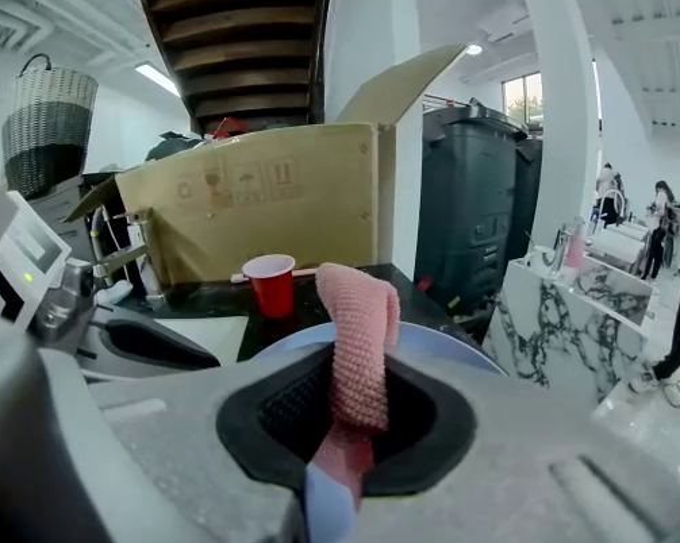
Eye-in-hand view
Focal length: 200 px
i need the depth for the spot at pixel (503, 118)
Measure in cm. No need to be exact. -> 53
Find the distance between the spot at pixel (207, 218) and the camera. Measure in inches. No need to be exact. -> 13
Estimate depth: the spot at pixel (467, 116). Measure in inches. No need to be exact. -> 21
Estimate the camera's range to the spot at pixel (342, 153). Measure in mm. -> 305
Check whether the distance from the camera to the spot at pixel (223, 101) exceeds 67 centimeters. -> yes
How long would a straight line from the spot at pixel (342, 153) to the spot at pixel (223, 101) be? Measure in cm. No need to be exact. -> 223
